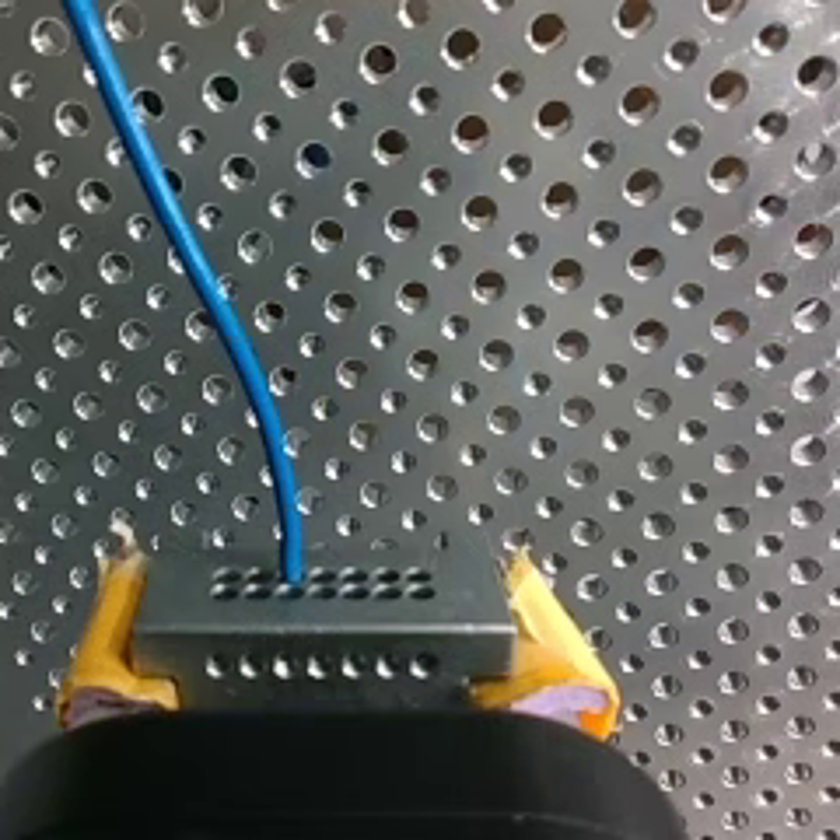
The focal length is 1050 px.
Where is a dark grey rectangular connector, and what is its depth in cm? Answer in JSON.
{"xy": [376, 638], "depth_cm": 12.0}
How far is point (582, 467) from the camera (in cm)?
30.7
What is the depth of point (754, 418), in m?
0.290
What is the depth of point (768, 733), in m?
0.341
